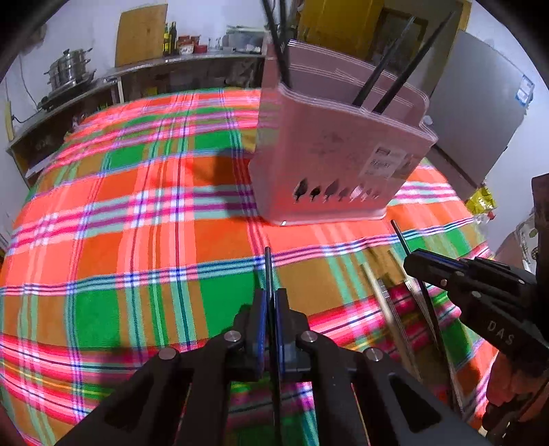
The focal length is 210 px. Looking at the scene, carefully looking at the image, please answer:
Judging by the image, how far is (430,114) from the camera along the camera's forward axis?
74.2 centimetres

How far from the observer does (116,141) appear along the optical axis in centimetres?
21.0

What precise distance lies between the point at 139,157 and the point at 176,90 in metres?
1.356

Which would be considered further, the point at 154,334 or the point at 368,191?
the point at 368,191

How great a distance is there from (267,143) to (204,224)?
0.269 feet

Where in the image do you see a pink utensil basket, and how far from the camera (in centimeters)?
(329,161), 13.9 centimeters

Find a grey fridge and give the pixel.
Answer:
(480,113)

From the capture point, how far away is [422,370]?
0.121 m

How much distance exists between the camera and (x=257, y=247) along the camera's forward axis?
0.537ft

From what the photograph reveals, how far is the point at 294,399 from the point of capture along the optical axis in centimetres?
10.7

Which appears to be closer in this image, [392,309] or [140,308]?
[140,308]

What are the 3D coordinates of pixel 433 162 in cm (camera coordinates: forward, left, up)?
(84.4, -88.7, 42.7)

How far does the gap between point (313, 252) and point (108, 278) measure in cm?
16.5

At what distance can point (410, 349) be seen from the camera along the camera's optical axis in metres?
0.132

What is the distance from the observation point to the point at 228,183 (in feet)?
0.648

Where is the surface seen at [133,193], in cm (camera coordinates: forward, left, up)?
(16.8, 13.3, 4.5)

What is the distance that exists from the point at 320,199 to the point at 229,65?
1571 mm

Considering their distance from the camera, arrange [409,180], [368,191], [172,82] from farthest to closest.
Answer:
[172,82] → [409,180] → [368,191]

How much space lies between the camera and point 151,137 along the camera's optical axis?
0.220 metres
